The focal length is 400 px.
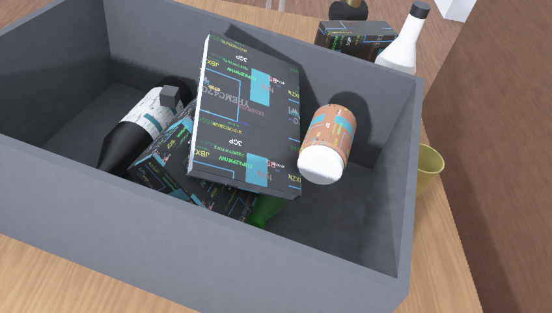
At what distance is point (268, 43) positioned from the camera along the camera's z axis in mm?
687

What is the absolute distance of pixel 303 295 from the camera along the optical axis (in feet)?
1.43

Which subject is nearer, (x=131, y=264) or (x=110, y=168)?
(x=131, y=264)

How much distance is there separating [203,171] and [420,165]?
1.500 ft

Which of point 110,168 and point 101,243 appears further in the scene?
point 110,168

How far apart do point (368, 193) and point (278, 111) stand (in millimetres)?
258

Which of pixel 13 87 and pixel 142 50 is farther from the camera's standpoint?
pixel 142 50

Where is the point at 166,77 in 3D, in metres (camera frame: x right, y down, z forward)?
(-0.216, -0.156, 0.785)

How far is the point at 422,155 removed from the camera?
757 mm

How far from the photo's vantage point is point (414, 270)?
65.5 cm

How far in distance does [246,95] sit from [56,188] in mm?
277

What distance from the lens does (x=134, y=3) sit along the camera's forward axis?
716 mm

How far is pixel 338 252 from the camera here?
2.140 ft

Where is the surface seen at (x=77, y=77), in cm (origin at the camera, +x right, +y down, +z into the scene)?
(-36.7, -14.5, 73.5)

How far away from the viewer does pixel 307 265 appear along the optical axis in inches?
15.55

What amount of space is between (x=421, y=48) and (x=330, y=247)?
2222 mm

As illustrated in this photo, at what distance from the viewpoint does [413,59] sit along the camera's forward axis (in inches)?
27.84
